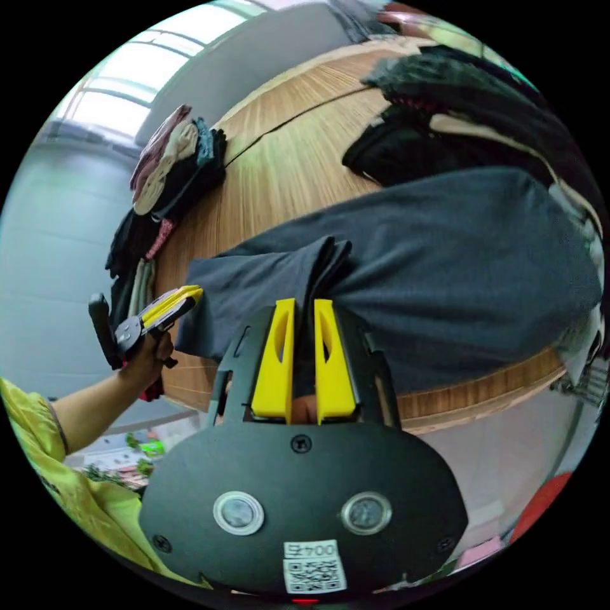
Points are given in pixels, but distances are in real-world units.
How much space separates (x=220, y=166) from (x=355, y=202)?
54.4 centimetres

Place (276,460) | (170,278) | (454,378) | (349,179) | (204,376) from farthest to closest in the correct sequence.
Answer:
(170,278) → (204,376) → (349,179) → (454,378) → (276,460)

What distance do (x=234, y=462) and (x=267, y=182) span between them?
18.92 inches

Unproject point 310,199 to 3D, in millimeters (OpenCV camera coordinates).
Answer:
(6, -207, 298)

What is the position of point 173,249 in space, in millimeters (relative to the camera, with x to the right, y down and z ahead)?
(-569, -256, 609)

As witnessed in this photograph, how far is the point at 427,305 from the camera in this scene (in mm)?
166

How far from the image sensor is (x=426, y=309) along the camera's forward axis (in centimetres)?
16.7

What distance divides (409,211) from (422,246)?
1.96 inches

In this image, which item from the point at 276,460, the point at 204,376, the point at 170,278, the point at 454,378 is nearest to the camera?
the point at 276,460

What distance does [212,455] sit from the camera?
4.0cm

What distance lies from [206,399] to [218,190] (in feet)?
2.12

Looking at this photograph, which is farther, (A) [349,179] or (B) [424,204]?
(A) [349,179]

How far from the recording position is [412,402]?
19.0 centimetres

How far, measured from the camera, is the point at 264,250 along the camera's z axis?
30.6 cm

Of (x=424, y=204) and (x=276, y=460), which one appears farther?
(x=424, y=204)

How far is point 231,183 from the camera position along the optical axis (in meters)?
0.44

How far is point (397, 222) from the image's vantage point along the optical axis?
0.19 meters

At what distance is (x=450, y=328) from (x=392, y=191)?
0.18m

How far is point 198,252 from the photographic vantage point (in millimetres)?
483

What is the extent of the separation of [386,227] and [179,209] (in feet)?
2.45

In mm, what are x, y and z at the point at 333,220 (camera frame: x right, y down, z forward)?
(39, -130, 241)

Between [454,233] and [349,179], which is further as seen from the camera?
[349,179]

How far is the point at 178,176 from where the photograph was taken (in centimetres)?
38.6
